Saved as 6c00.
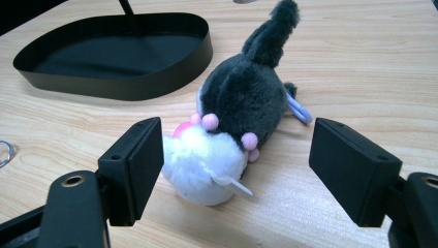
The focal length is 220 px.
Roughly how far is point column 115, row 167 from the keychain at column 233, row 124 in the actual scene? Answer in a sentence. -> It comes to 3.0 inches.
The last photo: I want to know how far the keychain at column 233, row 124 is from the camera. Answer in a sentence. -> It's about 5.2 inches away.
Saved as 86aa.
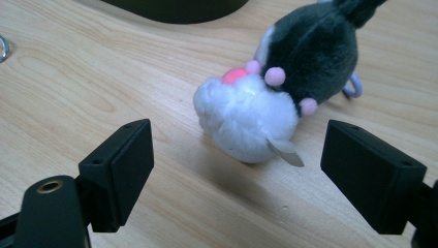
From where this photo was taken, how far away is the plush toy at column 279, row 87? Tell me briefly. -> Roughly 4.7 inches.
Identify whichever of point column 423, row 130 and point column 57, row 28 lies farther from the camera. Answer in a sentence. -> Point column 57, row 28 lies farther out.
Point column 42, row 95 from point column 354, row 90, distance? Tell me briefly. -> Around 9.4 inches, point to point.
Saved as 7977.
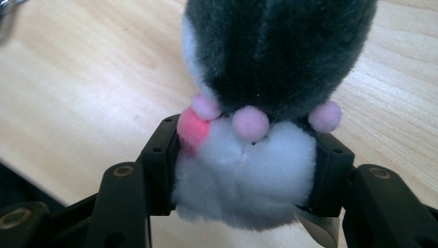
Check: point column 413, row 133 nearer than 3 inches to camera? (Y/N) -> N.
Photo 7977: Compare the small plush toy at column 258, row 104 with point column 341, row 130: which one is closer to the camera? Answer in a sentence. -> The small plush toy at column 258, row 104 is closer.
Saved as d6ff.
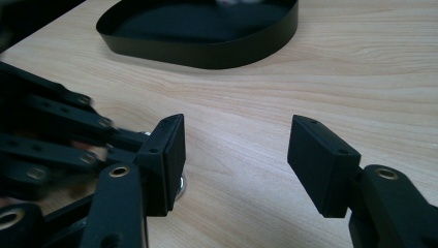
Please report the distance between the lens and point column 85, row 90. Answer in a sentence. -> I'd say 10.8 inches.
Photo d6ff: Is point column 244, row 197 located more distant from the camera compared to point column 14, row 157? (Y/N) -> Y.
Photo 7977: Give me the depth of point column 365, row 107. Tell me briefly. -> Roughly 6.2 inches.
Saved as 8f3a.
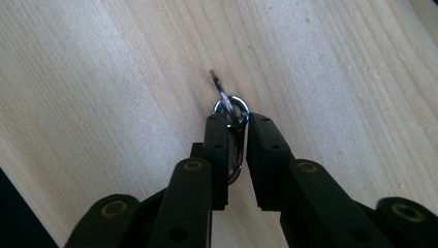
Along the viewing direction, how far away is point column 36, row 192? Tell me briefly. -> Somewhere near 4.7 inches.
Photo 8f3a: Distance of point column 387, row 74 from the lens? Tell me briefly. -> Roughly 4.5 inches.
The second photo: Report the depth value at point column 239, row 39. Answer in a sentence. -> I'd say 7.8 inches.
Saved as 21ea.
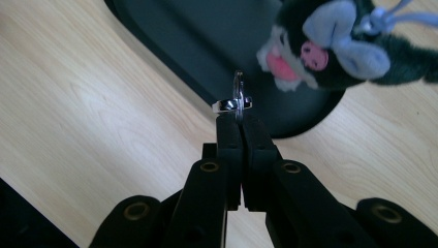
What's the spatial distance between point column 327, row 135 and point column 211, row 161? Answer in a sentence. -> It's about 8.8 inches.
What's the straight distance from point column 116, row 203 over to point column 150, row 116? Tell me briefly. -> approx 4.3 inches
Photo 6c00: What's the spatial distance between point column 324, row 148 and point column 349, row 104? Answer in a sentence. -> I get 4.8 inches.
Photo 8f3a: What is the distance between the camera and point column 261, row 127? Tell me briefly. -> Estimated at 3.4 inches.
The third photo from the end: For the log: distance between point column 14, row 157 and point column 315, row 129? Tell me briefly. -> Close to 4.7 inches.
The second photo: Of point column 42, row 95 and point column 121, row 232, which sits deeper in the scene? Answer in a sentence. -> I'd go with point column 42, row 95.
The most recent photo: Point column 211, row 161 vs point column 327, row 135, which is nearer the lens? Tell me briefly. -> Should be point column 211, row 161.
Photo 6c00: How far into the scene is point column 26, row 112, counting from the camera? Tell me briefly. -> Roughly 10.8 inches.
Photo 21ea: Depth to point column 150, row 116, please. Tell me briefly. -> About 10.2 inches.
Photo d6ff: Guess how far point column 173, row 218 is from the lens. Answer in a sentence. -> The depth is 5.7 inches.
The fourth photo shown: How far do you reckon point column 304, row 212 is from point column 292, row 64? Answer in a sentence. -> It's about 5.4 inches.
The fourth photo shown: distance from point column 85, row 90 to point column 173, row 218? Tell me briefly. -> roughly 8.4 inches
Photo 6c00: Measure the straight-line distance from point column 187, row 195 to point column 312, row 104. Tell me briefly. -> Around 5.3 inches.
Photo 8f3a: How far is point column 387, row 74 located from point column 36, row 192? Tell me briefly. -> About 7.7 inches apart.
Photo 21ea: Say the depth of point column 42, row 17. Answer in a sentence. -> The depth is 10.1 inches.
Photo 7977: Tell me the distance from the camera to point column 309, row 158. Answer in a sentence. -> It's 3.4 inches away.
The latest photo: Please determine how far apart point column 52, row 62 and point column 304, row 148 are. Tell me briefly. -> approx 12.2 inches
